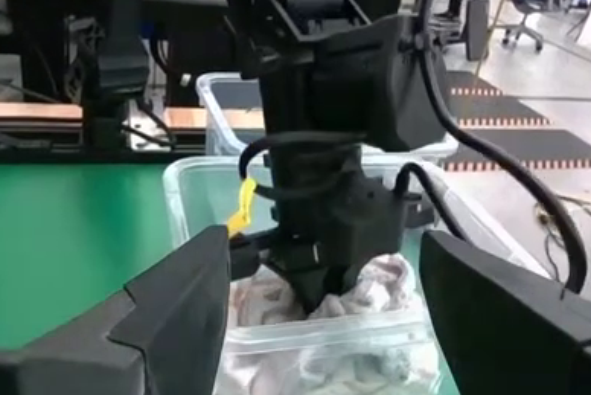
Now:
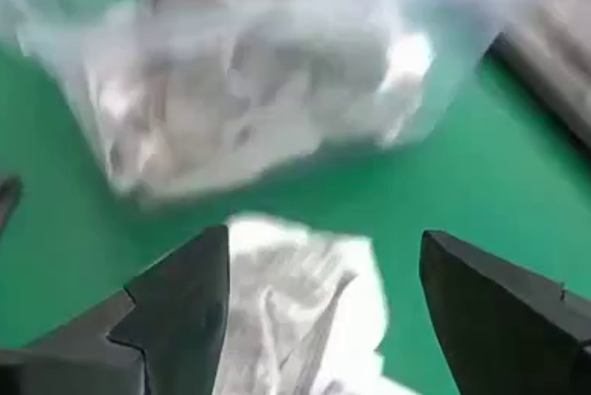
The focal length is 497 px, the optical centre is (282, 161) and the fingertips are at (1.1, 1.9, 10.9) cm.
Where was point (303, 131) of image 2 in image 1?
out of view
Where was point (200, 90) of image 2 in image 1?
[281, 374]
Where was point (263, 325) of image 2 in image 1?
out of view
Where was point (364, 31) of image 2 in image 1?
[401, 346]
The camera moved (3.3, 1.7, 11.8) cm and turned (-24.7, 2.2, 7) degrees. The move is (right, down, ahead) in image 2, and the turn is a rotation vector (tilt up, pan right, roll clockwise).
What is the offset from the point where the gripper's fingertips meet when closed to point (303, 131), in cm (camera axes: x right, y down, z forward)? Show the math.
In image 1: out of view, so can't triangulate
Estimated depth ~ 26.7 cm
Right of the camera = (x - centre x) * depth / focal length = (303 - 282) * 26.7 / 497 = 1.1 cm
Down from the camera = (y - centre y) * depth / focal length = (131 - 161) * 26.7 / 497 = -1.6 cm
Offset = (right, down, depth) - fingertips = (1.1, -1.6, 26.7) - (1.1, 1.9, 10.9) = (0.0, -3.5, 15.8) cm
Between the fingers? no
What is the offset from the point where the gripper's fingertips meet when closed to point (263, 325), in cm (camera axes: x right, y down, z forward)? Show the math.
In image 1: out of view, so can't triangulate
Estimated depth ~ 21.1 cm
Right of the camera = (x - centre x) * depth / focal length = (263 - 282) * 21.1 / 497 = -0.8 cm
Down from the camera = (y - centre y) * depth / focal length = (325 - 161) * 21.1 / 497 = 7.0 cm
Offset = (right, down, depth) - fingertips = (-0.8, 7.0, 21.1) - (1.1, 1.9, 10.9) = (-1.9, 5.1, 10.2) cm
Between the fingers? no
